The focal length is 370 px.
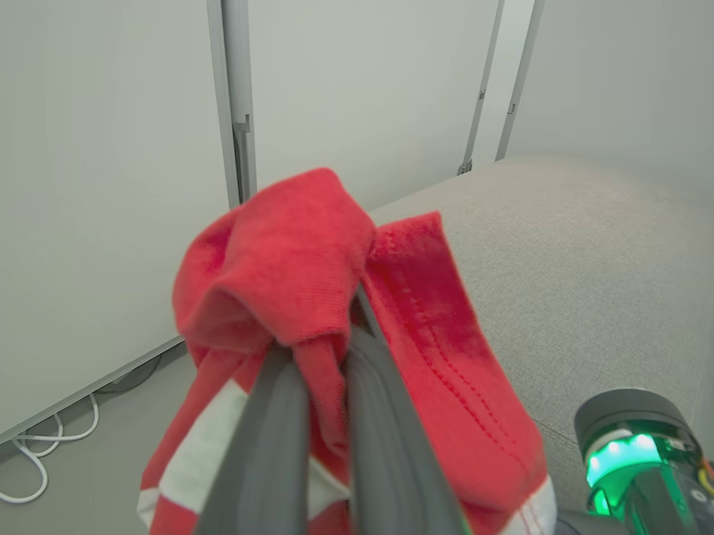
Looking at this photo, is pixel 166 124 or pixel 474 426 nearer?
pixel 474 426

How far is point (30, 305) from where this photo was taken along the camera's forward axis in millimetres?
507

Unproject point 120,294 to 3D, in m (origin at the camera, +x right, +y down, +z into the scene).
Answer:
(-0.421, 0.049, 0.616)

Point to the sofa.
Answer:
(590, 260)

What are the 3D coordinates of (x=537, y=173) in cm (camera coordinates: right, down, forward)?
(44.0, -23.1, 89.3)

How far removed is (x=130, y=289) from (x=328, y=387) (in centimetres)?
68.5

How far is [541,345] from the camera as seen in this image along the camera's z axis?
15.74 inches

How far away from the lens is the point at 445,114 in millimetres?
1226

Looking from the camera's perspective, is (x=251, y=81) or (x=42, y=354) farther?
(x=251, y=81)

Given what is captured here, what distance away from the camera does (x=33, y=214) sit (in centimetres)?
46.7

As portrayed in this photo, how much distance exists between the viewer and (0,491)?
1.752ft

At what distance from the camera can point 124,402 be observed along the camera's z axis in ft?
2.296

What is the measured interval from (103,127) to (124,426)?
538 mm

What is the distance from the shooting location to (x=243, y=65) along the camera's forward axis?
627 millimetres

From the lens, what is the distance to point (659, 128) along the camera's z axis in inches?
41.31

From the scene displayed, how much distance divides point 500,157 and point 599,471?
1409 millimetres

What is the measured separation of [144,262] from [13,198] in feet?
0.716

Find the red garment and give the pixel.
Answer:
(285, 260)

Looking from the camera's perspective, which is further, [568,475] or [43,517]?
[43,517]
